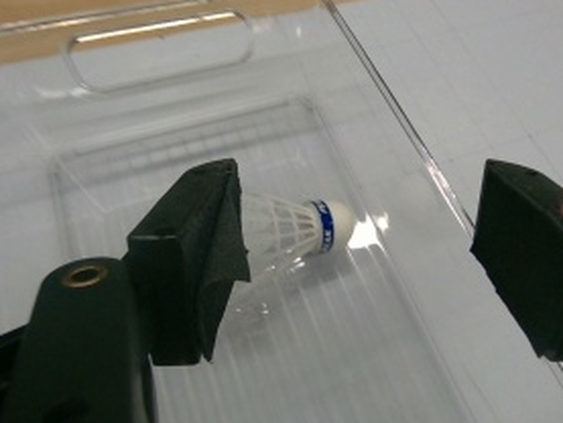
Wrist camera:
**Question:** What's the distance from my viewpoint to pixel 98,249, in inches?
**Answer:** 9.2in.

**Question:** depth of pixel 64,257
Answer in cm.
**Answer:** 23.1cm.

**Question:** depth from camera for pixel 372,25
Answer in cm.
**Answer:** 31.4cm.

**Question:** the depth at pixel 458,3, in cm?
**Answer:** 32.8cm.

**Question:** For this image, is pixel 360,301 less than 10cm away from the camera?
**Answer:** No.

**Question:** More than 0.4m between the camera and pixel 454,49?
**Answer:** No.

